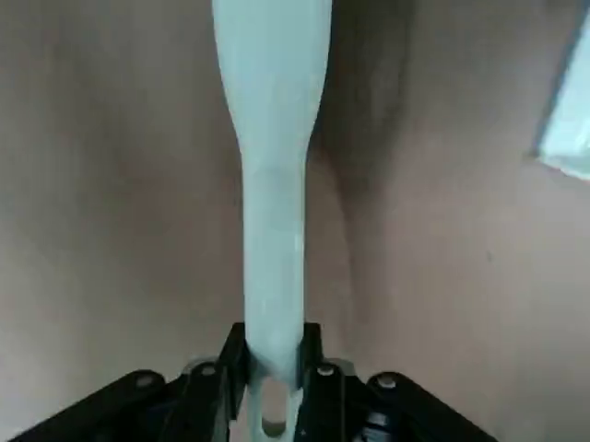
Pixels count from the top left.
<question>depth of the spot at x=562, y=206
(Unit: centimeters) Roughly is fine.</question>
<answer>The distance between the lens and the spot at x=562, y=206 is 22 centimetres.</answer>
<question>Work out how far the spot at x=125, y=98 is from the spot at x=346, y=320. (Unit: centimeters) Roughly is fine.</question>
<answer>The estimated distance from the spot at x=346, y=320 to the spot at x=125, y=98 is 20 centimetres.</answer>
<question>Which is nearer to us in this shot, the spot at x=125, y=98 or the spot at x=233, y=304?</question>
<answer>Between the spot at x=125, y=98 and the spot at x=233, y=304, the lens is nearest to the spot at x=125, y=98.</answer>
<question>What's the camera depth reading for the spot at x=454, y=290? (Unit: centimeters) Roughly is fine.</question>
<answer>The distance between the lens and the spot at x=454, y=290 is 25 centimetres.</answer>
